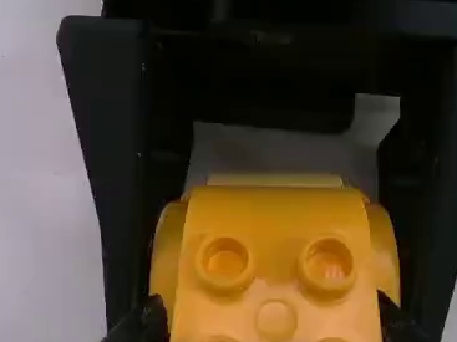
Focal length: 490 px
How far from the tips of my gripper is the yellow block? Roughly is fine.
around 2 cm
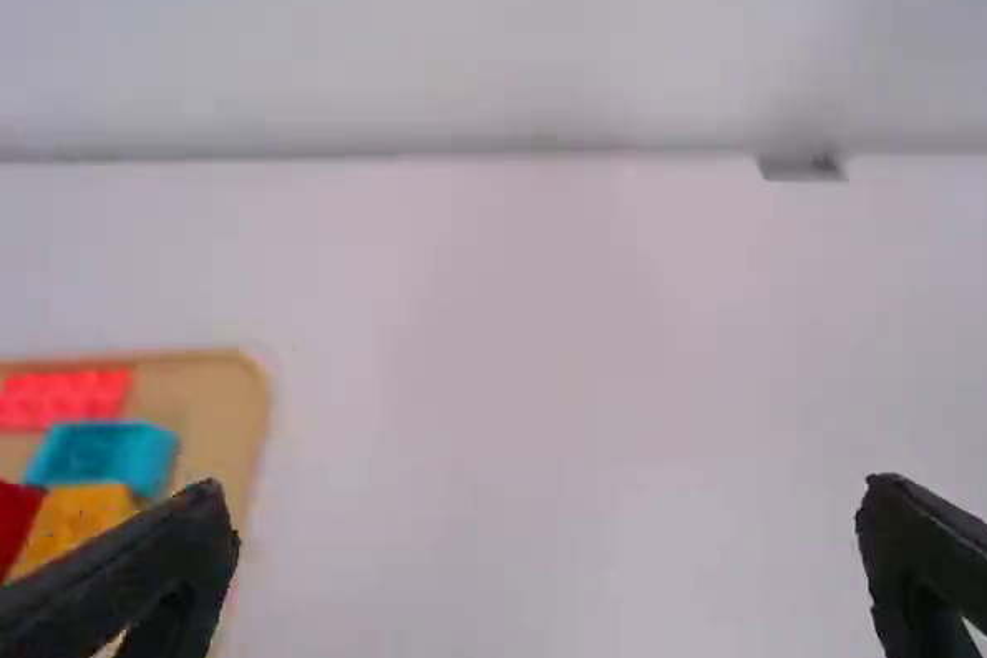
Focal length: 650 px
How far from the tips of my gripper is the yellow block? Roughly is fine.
around 29 cm
